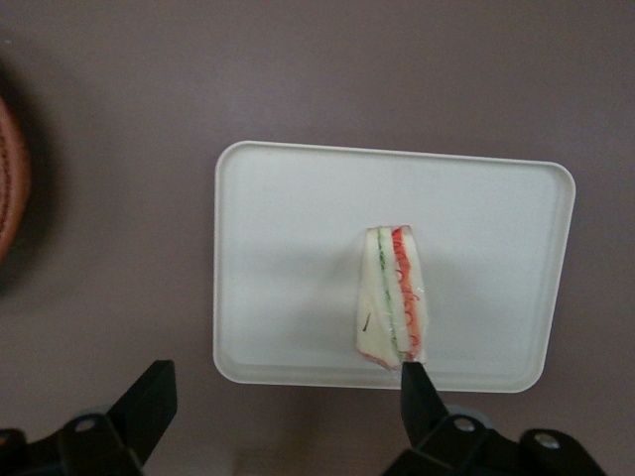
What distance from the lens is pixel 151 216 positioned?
407 mm

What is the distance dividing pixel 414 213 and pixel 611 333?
0.280 metres

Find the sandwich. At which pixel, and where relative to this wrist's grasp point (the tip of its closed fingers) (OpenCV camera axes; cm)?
(393,297), offset (8.3, 0.1, 21.2)

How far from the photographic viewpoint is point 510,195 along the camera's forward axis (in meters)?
0.415

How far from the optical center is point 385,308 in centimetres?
37.4

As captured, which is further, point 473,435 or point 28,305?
point 28,305

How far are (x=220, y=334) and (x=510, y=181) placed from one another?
35.9 cm

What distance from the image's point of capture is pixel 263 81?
388 mm

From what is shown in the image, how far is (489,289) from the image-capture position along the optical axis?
0.434 metres

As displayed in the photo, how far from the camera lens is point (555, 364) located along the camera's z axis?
0.454m

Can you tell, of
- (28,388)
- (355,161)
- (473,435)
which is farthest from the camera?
(28,388)

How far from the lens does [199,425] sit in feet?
1.485

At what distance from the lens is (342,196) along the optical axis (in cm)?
40.9

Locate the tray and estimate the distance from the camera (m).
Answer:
(288,249), 0.417 m

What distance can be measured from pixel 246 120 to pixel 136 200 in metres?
0.144

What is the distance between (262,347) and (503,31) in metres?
0.420

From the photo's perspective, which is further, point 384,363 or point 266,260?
point 266,260

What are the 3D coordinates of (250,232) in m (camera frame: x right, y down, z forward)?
(-0.075, -0.011, 0.412)

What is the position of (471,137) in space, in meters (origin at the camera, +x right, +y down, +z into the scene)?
(0.160, -0.112, 0.405)
